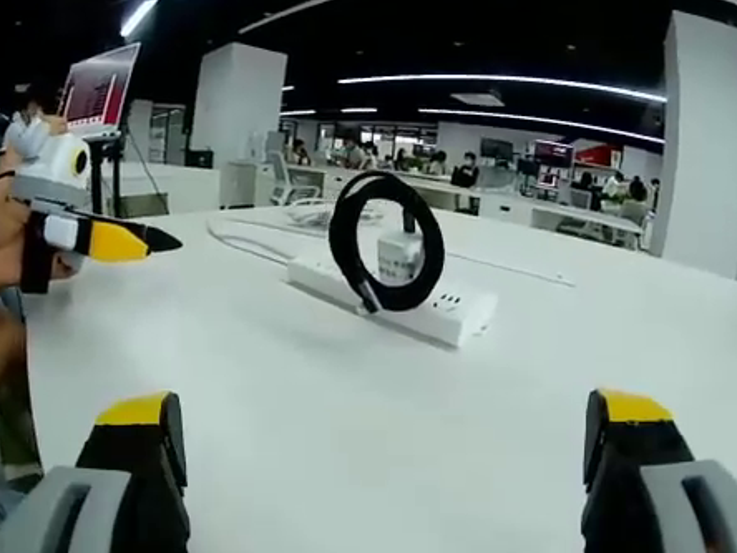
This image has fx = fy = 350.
(1) Would the spot at pixel (100, 329) be farther from the viewpoint than the spot at pixel (369, 239)? Reply YES or NO.
Solution: NO.
(2) Taking 200 millimetres as the threshold, is the spot at pixel (278, 308) beyond it from the camera? Reply YES or NO.
Solution: YES.
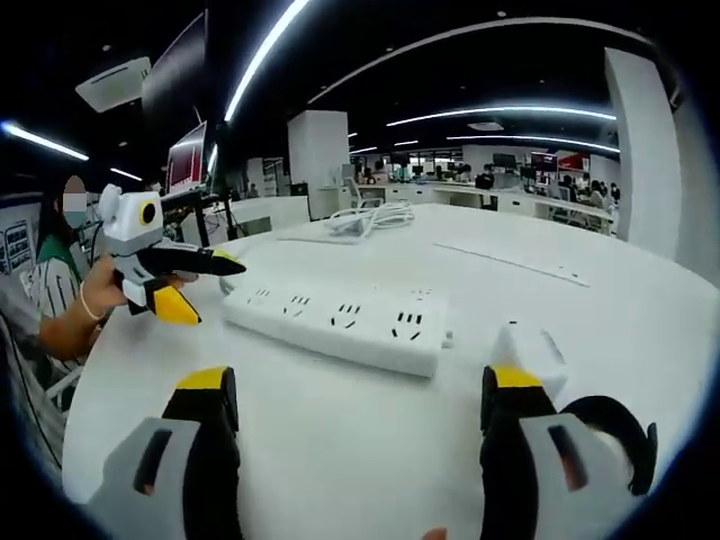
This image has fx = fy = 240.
(3) Would the spot at pixel (367, 296) be farther from the viewpoint than the spot at pixel (185, 186)? Reply YES or NO.
Solution: NO.
(4) Taking 200 millimetres as the threshold, is the charger located at (529, 347) beyond it from the camera? Reply YES or NO.
Solution: NO.
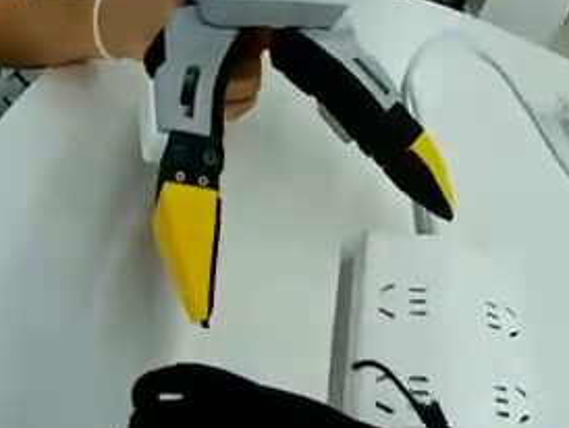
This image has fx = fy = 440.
(5) Would the power strip located at (426, 352) be farther from the viewpoint than the spot at pixel (306, 225)? Reply YES or NO.
Solution: NO.
(6) Taking 480 millimetres as the threshold, is the spot at pixel (347, 248) beyond it from the camera? Reply YES or NO.
Solution: NO.
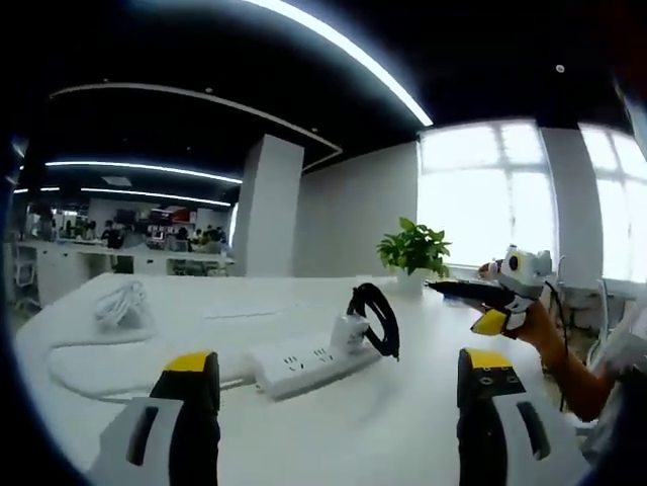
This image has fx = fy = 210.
(7) Would the white desk located at (404, 424) be farther from the viewpoint than the spot at pixel (493, 248)? Reply YES or NO.
Solution: NO.
(8) Taking 75 millimetres as the threshold, is the spot at pixel (272, 400) beyond it from the camera? Reply YES or NO.
Solution: YES.
